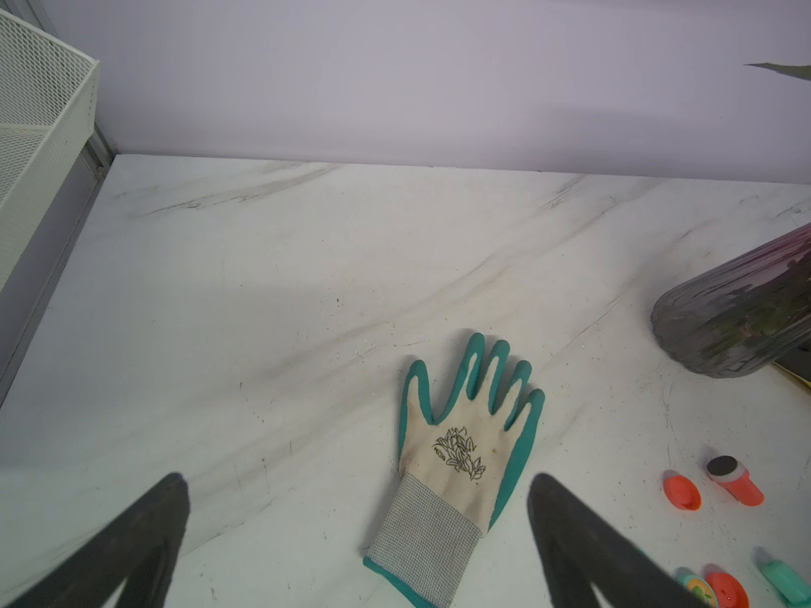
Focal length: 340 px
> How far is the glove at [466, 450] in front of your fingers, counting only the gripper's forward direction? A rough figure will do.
about 0.15 m
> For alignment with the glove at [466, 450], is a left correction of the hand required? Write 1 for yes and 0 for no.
0
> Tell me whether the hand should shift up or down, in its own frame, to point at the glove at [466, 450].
down
